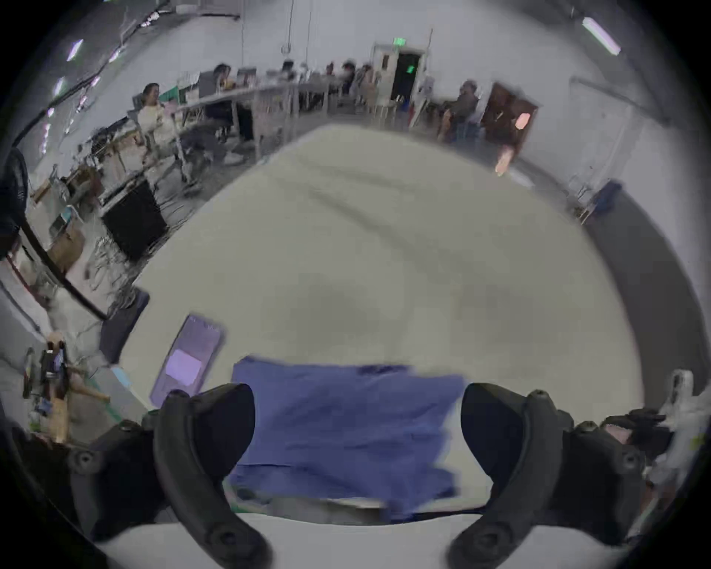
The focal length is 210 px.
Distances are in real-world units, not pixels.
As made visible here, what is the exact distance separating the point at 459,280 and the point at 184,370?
551mm

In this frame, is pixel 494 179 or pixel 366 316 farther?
pixel 494 179

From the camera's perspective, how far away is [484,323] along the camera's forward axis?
376 mm

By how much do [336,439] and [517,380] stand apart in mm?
353

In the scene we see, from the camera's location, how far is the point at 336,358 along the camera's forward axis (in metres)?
0.30

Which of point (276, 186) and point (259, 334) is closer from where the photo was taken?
point (259, 334)

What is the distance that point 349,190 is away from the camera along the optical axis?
1.890 ft

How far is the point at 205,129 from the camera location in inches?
51.43

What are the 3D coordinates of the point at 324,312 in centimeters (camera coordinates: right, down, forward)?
(-5.2, 4.5, 34.1)

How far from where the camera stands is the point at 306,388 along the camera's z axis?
26.7cm

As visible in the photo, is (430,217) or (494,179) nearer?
(430,217)

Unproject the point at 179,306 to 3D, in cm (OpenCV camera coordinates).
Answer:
(-32.1, 3.8, 29.4)

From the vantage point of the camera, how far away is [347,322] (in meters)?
0.34

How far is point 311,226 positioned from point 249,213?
0.562ft

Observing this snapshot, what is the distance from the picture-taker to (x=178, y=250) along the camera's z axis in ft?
1.20

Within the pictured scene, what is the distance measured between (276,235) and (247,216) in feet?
0.37

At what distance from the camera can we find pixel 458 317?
0.38m

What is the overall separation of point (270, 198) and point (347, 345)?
17.39 inches

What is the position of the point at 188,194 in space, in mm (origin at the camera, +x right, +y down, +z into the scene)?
(-1492, -809, 1374)

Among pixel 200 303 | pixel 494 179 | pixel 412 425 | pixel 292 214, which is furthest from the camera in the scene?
pixel 494 179

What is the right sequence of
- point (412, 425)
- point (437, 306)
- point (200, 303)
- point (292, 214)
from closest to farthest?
point (412, 425) → point (200, 303) → point (437, 306) → point (292, 214)

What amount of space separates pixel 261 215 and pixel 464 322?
513 mm

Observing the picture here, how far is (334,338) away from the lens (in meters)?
0.32
